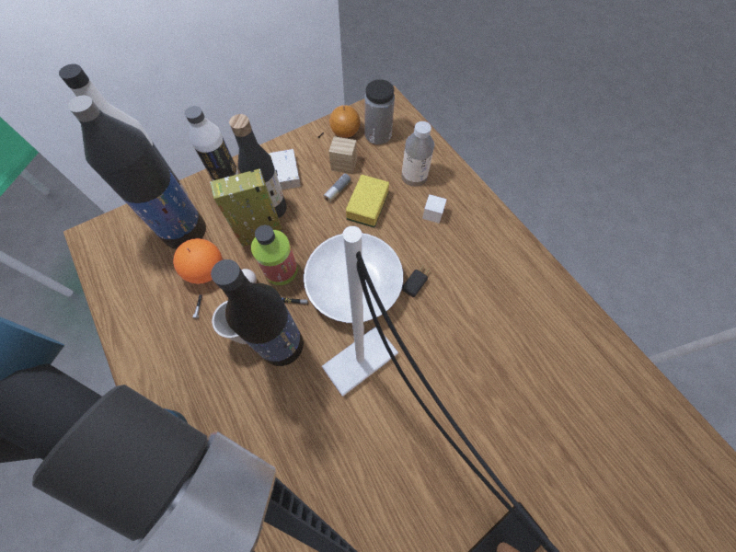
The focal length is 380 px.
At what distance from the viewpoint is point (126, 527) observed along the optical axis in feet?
0.775

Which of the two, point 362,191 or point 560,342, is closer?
point 560,342

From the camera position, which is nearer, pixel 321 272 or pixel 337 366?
pixel 337 366

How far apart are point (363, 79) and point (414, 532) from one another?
1.981 metres

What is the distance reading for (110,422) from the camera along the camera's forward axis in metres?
0.241

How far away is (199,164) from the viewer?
1184 millimetres

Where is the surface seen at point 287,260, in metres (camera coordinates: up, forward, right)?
(0.026, 0.667, -0.140)

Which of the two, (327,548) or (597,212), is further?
(597,212)

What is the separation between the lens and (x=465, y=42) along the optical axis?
2098mm

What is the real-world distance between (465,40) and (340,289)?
2.007m

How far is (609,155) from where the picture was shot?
1.768 meters

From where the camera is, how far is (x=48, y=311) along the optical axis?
1.438 meters

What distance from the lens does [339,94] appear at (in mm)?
1266

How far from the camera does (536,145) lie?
178.9 cm

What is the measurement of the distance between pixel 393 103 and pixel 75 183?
86.8 cm

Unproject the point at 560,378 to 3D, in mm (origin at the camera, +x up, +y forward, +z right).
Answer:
(-176, 656, 330)

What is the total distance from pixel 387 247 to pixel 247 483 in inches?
19.82
